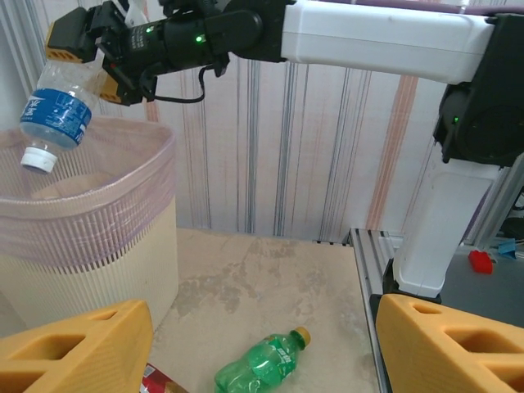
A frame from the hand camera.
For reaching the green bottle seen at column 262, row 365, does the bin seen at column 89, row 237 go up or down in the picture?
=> down
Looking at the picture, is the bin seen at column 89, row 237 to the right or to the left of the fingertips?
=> left
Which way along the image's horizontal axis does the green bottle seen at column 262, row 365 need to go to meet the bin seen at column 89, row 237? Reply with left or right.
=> left
